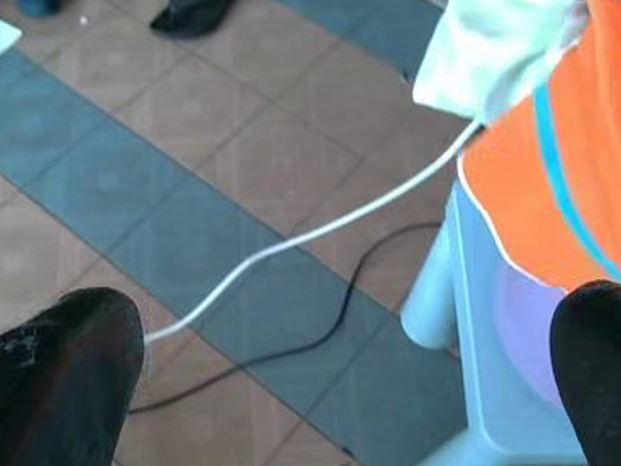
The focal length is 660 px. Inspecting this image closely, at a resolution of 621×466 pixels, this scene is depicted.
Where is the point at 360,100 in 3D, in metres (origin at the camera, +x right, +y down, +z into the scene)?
(0.078, -0.206, 1.048)

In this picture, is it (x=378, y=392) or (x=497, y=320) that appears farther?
(x=378, y=392)

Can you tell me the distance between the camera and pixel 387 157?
0.997 m

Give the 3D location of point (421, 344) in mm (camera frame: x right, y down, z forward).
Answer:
(146, 148, 854)

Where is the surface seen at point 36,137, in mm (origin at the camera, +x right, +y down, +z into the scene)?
(-431, -148, 1031)

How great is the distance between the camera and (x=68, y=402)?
72 millimetres

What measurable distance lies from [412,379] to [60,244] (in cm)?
53.4

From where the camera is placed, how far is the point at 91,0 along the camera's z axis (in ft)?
3.837

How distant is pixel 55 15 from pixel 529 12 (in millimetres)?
1041

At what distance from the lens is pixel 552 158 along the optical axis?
0.876 feet

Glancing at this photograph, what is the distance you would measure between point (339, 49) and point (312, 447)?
2.123 feet

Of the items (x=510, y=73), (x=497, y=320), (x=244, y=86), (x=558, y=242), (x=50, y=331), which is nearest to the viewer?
(x=50, y=331)

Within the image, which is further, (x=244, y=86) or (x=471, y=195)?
(x=244, y=86)

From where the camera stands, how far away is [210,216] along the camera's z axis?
953 millimetres

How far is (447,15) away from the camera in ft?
1.100

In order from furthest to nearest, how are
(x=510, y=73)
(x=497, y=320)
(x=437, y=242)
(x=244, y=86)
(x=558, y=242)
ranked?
(x=244, y=86)
(x=437, y=242)
(x=497, y=320)
(x=510, y=73)
(x=558, y=242)

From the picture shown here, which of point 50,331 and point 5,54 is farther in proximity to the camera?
point 5,54

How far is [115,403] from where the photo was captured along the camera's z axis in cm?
9.0

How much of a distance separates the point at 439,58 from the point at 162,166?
2.332ft

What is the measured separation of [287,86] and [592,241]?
85.0cm

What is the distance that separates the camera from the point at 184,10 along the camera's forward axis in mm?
1108

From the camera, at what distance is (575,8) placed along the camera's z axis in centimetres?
30.1

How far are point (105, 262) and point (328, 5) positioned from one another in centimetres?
58.3
